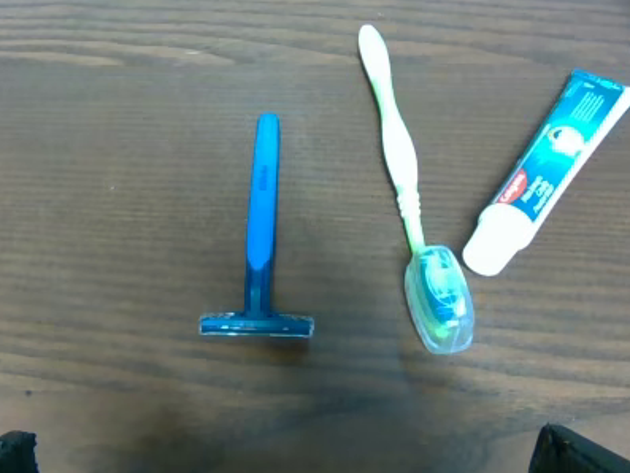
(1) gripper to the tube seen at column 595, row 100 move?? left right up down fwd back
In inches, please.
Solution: Right: 6.0 inches, up: 1.6 inches, forward: 7.1 inches
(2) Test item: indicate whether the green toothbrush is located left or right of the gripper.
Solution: Right
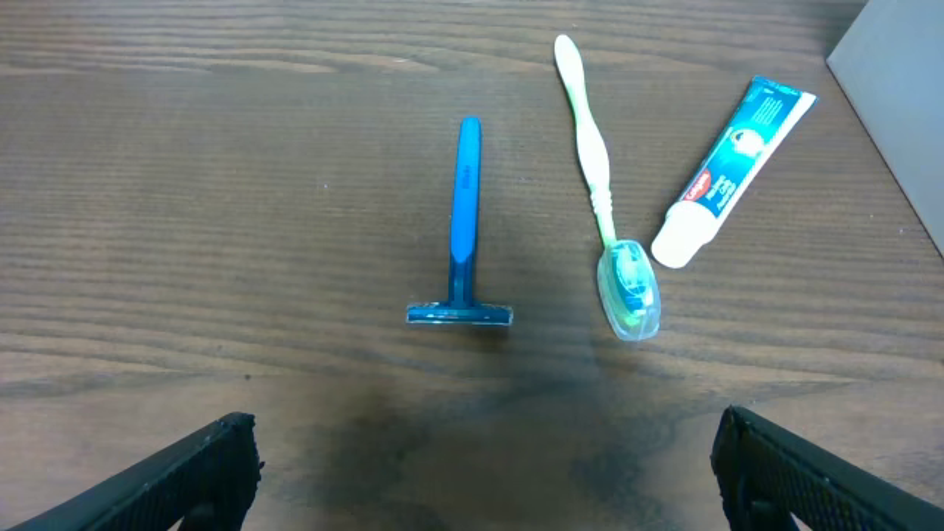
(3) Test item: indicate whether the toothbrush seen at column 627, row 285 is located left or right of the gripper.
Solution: Right
